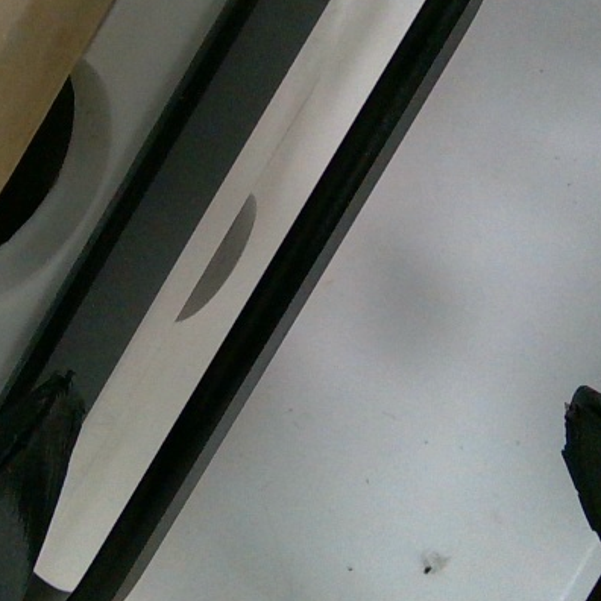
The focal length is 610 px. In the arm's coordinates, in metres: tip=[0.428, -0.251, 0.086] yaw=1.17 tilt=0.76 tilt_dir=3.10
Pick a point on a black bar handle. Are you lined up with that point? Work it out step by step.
Black bar handle: pixel (311, 261)
Spot straight below the gripper: (397, 372)
Offset right in the picture ≈ 0.002 m
Offset up in the picture ≈ 0.019 m
Picture right, in the arm's axes = (cos(yaw), sin(yaw)) = (cos(1.17), sin(1.17)) = (0.390, 0.921)
Picture up, in the arm's axes = (-sin(yaw), cos(yaw)) = (-0.921, 0.390)
Move = offset right · picture right + offset up · picture up = 0.002 · (0.390, 0.921) + 0.019 · (-0.921, 0.390) = (-0.017, 0.009) m
Target = tip + move = (0.428, -0.251) + (-0.017, 0.009) = (0.411, -0.242) m
Distance to move = √((-0.017)² + 0.009²) = 0.019 m
Lined up (within 0.02 m)? 0.019 < 0.02, so yes
